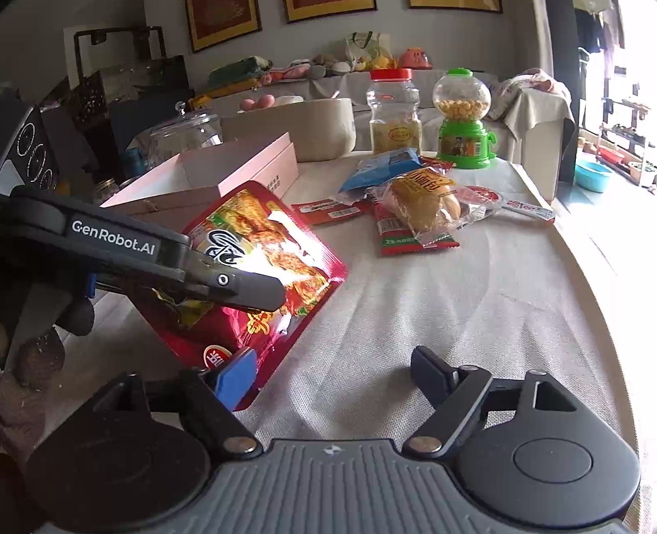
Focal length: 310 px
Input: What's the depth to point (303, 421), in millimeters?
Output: approximately 136 mm
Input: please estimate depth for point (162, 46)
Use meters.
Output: approximately 2.100 m
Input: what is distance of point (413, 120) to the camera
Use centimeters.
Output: approximately 42.6 cm
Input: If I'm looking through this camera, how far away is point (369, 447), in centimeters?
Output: approximately 5.4 cm
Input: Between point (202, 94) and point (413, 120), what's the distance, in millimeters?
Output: approximately 2578 mm
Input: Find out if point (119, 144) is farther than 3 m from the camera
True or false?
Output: false
